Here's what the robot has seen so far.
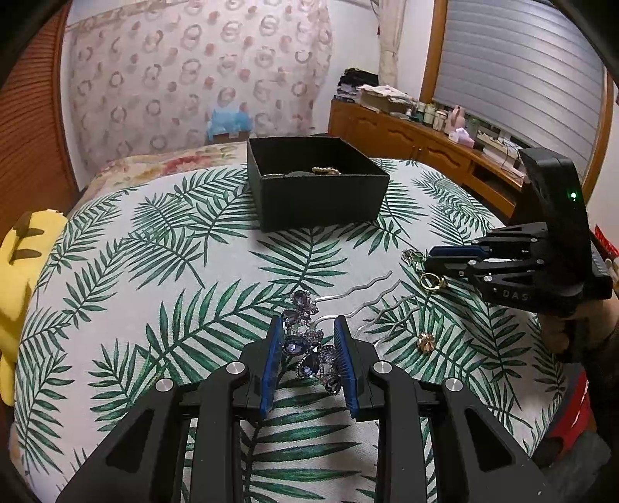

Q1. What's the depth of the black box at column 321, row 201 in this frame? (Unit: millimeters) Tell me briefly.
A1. About 213 millimetres.

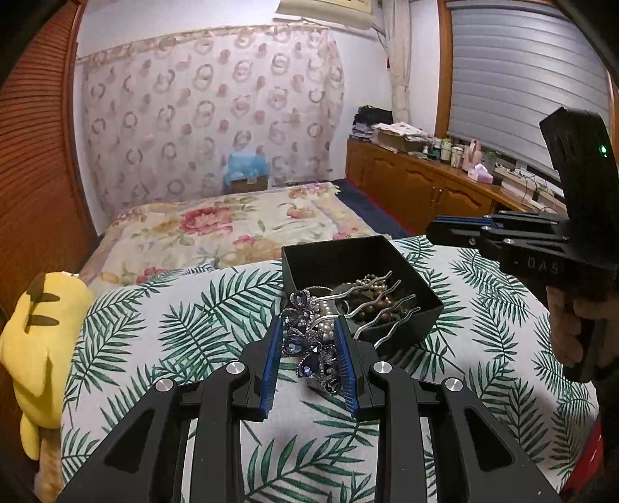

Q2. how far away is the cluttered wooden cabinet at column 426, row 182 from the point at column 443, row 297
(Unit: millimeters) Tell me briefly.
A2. Around 1386 millimetres, point to point.

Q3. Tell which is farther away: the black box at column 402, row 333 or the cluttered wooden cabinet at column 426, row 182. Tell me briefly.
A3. The cluttered wooden cabinet, I'd say.

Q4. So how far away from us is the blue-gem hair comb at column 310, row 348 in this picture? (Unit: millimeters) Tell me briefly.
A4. Maybe 119 millimetres.

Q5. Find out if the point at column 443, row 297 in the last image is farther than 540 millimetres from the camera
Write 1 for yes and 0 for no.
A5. 0

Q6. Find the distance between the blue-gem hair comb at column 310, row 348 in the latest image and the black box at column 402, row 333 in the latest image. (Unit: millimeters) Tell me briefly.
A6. Roughly 111 millimetres in a straight line.

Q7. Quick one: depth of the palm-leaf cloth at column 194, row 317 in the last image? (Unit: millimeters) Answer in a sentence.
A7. That's 242 millimetres.

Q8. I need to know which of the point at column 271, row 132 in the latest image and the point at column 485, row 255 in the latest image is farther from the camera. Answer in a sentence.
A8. The point at column 271, row 132 in the latest image lies farther out.

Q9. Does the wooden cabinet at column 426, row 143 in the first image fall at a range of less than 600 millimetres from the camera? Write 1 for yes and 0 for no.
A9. 0

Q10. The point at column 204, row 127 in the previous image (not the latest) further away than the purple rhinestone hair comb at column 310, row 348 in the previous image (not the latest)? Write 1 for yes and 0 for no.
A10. 1

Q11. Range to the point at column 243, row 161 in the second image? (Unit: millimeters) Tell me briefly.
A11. About 1822 millimetres.

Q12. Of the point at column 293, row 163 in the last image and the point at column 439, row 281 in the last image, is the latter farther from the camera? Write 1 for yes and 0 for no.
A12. 0

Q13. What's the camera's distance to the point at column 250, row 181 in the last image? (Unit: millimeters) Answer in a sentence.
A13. It's about 1765 millimetres away.

